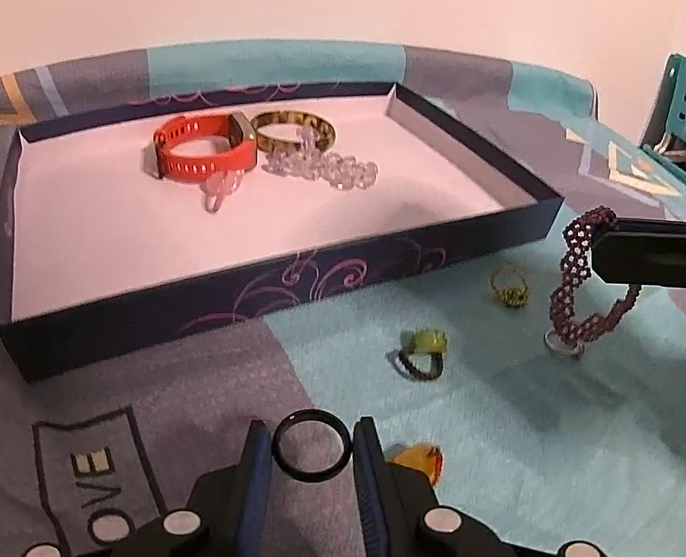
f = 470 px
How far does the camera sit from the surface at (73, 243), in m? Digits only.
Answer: 0.204
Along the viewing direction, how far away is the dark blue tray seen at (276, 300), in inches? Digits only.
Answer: 7.5
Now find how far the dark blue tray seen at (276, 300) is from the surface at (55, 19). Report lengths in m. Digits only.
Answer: 0.310
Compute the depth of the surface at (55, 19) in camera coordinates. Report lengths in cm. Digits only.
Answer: 27.7
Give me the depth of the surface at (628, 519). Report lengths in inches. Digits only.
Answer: 5.6
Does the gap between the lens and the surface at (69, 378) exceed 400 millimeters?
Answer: No.
